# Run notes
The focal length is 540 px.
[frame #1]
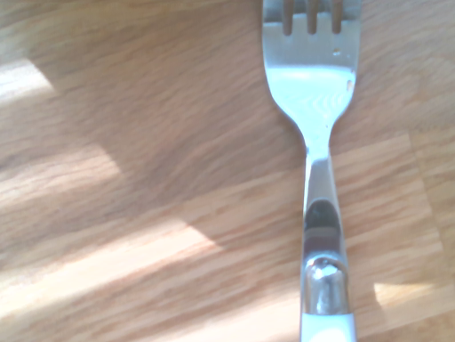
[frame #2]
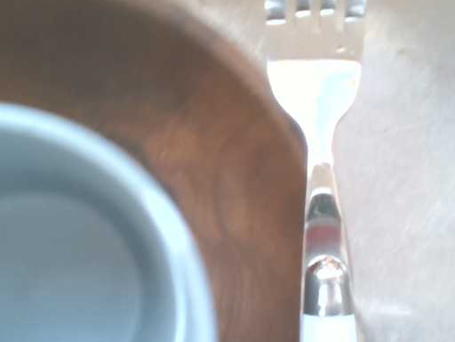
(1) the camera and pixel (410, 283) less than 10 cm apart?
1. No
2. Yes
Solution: 1
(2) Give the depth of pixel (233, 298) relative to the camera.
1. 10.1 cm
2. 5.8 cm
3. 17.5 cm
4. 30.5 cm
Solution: 3
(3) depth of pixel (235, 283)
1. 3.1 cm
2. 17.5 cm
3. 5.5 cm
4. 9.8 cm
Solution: 2
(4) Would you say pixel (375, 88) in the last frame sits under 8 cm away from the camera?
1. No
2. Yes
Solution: 1
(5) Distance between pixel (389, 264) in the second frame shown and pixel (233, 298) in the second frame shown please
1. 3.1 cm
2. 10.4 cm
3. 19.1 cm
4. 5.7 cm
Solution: 4
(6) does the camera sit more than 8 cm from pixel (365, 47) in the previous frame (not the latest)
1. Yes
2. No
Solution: 1
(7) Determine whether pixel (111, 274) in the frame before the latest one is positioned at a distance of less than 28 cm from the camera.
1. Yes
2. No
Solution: 1
